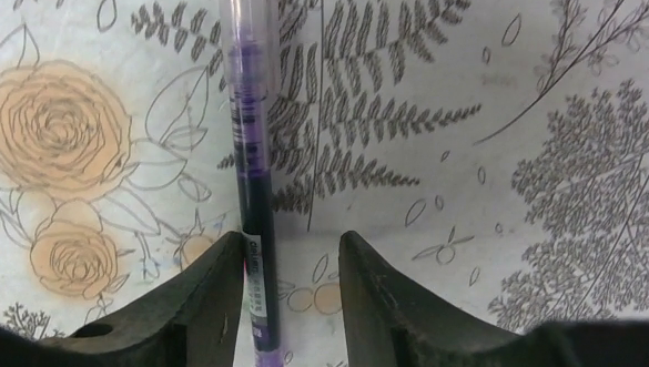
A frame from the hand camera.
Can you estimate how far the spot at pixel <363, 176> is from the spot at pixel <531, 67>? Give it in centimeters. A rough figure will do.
about 6 cm

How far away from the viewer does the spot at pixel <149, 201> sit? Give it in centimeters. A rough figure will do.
about 14 cm

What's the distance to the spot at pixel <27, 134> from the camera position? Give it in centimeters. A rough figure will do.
about 13 cm

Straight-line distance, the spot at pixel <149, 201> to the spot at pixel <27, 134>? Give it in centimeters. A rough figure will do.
about 4 cm

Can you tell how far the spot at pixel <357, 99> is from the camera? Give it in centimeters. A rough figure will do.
about 14 cm

